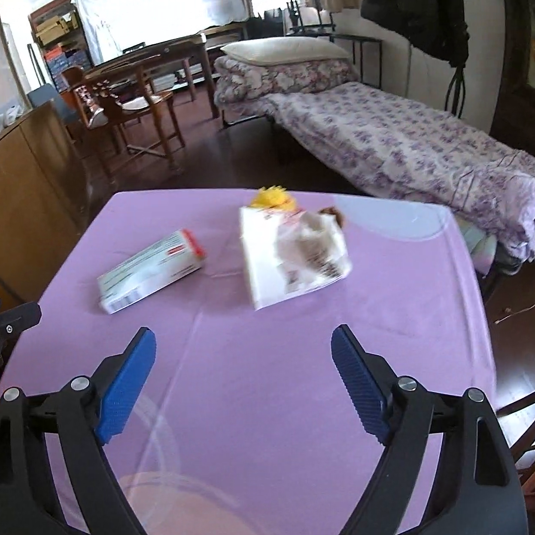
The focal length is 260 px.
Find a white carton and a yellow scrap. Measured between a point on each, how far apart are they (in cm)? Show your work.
White carton: pixel (151, 271), depth ≈ 23.1 cm
Yellow scrap: pixel (272, 198), depth ≈ 24.6 cm
Gap in the image plane ≈ 13.2 cm
Depth gap = 24.6 − 23.1 = 1.5 cm
Total distance = √(gap in the image plane² + depth gap²) = √(13.2² + 1.5²) = 13.3 cm
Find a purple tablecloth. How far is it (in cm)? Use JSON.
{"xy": [265, 372], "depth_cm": 17.8}
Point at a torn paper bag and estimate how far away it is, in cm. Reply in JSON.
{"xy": [293, 256], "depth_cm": 20.6}
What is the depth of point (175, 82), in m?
2.666
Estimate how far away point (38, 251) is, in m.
0.654
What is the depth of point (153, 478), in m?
0.131
